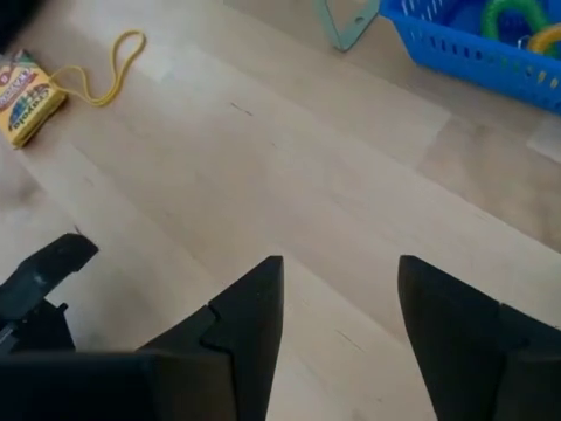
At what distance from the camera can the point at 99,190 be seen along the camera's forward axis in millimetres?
341

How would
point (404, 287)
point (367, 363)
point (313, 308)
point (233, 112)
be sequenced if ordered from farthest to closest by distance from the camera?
1. point (233, 112)
2. point (313, 308)
3. point (367, 363)
4. point (404, 287)

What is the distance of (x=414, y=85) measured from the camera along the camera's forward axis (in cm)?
25.8

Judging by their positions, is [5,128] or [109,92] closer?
[109,92]

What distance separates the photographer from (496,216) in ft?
0.70

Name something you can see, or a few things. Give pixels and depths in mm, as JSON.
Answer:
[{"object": "yellow card box", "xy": [23, 99], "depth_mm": 400}]

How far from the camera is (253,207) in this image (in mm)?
279

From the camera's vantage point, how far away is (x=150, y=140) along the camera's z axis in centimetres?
33.6

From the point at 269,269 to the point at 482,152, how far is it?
19.3 cm

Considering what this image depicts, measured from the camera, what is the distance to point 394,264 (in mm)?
230

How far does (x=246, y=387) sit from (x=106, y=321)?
27.1 cm

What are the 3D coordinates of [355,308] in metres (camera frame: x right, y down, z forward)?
(0.047, 0.060, 0.232)

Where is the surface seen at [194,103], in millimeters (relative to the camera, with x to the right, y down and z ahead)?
(-72, -91, 329)

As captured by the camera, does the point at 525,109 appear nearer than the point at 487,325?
No

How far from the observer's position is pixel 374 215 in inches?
9.58

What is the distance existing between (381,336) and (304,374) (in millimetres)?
53

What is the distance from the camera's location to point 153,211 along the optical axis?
313 mm

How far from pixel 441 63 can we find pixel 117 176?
272mm
